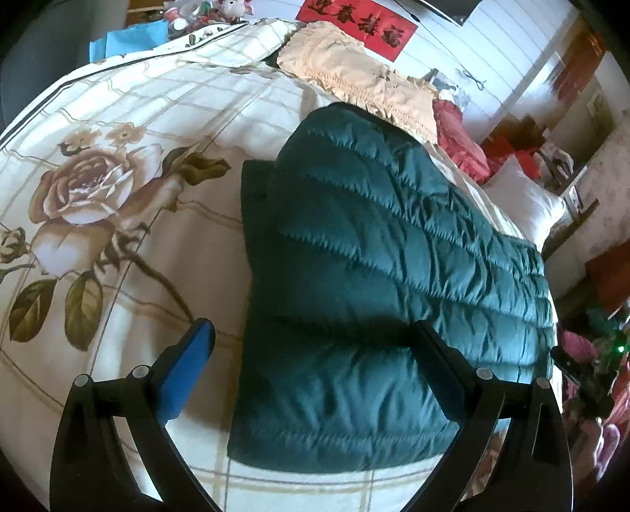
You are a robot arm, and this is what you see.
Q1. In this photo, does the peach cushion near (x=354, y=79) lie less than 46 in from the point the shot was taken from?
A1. Yes

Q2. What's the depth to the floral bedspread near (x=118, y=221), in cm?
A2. About 15.5 cm.

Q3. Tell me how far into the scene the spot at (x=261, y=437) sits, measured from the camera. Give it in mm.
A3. Roughly 81 mm.

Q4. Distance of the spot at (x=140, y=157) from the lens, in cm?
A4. Estimated at 19.7 cm.

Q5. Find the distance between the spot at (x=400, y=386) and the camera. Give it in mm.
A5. Estimated at 102 mm.

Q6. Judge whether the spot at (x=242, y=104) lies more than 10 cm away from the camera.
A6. Yes

